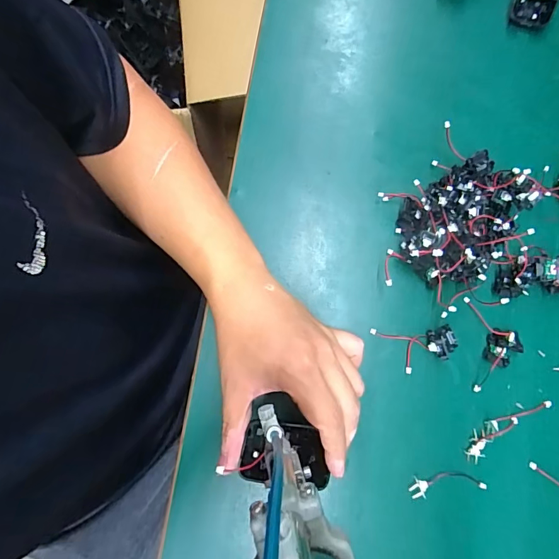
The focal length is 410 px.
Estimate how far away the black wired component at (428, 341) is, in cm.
35.5
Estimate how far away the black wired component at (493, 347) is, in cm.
36.1
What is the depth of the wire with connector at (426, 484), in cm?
33.8
